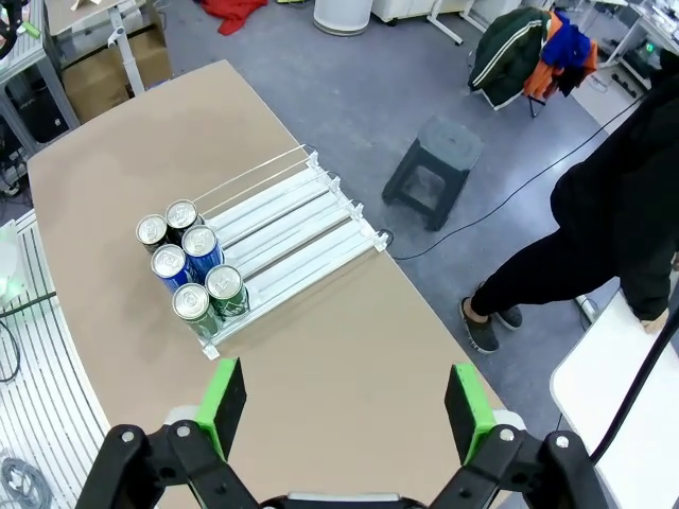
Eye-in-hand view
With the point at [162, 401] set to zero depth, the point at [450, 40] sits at 6.3 feet.
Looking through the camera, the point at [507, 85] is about 6.4 feet away.
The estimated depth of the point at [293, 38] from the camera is 7.3 feet.
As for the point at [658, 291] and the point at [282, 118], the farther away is the point at [282, 118].
